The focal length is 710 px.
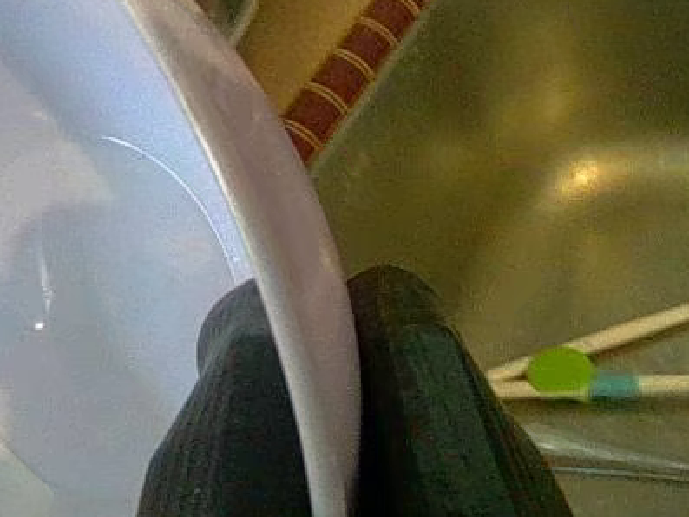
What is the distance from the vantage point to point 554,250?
1.109 feet

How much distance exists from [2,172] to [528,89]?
0.241m

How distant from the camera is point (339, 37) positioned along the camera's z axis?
260 millimetres

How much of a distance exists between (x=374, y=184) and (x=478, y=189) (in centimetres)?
7.3

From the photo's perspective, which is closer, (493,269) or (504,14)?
(504,14)

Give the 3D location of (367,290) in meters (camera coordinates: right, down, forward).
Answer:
(0.002, 0.004, 0.082)

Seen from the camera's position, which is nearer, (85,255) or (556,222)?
(85,255)

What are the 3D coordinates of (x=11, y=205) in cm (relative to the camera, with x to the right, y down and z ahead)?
(-6.0, -1.0, 12.0)

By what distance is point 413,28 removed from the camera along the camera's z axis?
26.6 cm

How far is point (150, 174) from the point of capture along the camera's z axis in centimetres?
10.8

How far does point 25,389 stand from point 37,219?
3.4 cm

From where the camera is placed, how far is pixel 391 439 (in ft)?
0.210

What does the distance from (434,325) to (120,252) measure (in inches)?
2.52

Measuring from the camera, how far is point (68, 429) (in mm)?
128

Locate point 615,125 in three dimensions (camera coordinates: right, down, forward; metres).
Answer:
(0.120, -0.060, 0.328)

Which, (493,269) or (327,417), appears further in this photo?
(493,269)

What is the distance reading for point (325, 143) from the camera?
0.237 metres

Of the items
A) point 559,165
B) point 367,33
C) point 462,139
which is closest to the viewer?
point 367,33

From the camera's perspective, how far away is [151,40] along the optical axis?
0.182 feet

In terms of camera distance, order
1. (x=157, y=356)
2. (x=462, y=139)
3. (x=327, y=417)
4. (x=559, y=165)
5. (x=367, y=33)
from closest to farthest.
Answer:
1. (x=327, y=417)
2. (x=157, y=356)
3. (x=367, y=33)
4. (x=462, y=139)
5. (x=559, y=165)

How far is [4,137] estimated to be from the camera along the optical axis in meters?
0.114

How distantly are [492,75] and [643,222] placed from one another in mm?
104
